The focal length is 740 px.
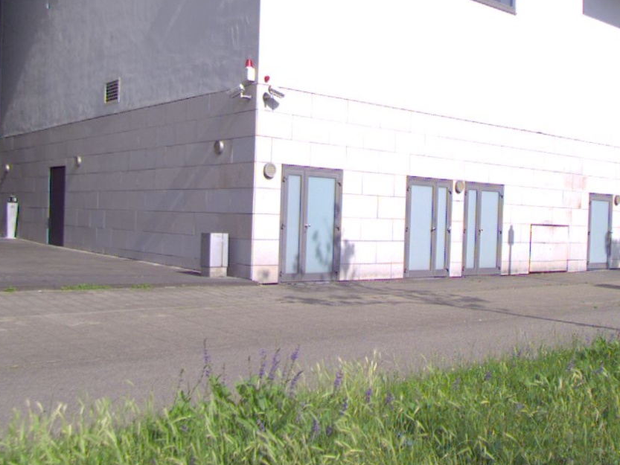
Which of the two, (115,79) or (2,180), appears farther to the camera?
(2,180)

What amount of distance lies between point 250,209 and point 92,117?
788 cm

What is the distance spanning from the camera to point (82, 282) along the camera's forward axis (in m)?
11.4

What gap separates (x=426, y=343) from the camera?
7.95 m

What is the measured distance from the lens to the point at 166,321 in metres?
8.84

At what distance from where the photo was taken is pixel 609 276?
1792 cm

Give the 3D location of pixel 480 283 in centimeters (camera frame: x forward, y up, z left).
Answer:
(1512, -101, -352)

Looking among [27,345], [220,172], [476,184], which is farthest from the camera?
[476,184]

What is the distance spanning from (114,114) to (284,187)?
6563 millimetres

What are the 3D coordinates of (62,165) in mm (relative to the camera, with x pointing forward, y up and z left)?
(21439, 1848, 7058)

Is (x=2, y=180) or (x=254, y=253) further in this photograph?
(x=2, y=180)

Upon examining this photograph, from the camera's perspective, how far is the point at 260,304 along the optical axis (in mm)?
10523

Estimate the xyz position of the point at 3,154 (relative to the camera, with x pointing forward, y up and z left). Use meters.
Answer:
(25.71, 2.57, 10.49)

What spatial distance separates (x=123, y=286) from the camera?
464 inches

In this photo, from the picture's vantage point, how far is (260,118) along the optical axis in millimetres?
13565

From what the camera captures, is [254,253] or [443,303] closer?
[443,303]

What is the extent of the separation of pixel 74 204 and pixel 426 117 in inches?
397

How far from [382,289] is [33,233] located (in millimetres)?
14061

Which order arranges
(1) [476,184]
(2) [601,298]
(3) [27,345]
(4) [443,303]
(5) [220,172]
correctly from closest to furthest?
(3) [27,345]
(4) [443,303]
(2) [601,298]
(5) [220,172]
(1) [476,184]

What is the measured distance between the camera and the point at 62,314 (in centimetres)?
891

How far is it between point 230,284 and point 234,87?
348cm

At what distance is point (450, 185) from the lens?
16.8m

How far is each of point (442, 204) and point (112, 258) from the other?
7566mm
